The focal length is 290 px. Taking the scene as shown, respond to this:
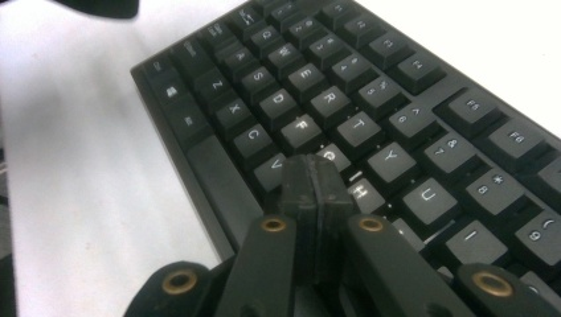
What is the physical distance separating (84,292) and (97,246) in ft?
0.065

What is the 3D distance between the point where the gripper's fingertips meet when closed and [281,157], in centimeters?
1.2

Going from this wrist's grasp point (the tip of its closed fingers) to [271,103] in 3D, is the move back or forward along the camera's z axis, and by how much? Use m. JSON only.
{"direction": "forward", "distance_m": 0.020}

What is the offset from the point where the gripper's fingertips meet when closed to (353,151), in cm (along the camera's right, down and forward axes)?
(2.0, -0.9, 0.2)

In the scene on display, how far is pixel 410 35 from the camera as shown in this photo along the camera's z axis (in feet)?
0.552

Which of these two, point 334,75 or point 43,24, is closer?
point 334,75

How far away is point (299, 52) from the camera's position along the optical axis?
14.4cm

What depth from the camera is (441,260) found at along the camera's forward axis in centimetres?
9.4

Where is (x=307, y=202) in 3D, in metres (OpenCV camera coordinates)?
(0.007, 0.011, 0.073)

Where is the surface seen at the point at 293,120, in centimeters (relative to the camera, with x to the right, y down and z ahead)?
(0.6, -1.7, 12.7)

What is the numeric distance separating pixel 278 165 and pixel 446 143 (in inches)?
2.54

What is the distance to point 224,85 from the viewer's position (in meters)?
0.144

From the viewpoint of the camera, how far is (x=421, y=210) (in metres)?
0.098

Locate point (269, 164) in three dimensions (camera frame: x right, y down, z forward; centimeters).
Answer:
(-0.4, 0.2, 11.8)

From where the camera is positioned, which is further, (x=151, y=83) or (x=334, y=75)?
(x=151, y=83)

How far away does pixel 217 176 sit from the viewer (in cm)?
12.2

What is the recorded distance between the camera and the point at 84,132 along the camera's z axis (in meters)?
0.170

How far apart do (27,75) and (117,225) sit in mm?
152

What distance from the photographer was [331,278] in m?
0.078

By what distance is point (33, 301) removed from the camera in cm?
12.6

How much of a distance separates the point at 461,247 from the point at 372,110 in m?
0.061

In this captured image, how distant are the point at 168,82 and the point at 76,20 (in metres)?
0.146

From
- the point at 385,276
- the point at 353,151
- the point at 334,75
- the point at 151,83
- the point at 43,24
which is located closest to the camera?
the point at 385,276

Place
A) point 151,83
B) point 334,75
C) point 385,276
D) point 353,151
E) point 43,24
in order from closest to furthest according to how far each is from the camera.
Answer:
1. point 385,276
2. point 353,151
3. point 334,75
4. point 151,83
5. point 43,24

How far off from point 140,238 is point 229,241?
5.1 centimetres

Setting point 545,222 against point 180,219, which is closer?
point 545,222

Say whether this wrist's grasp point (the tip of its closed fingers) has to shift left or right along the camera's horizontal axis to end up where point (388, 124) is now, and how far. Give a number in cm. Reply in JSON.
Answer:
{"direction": "right", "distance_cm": 3.5}
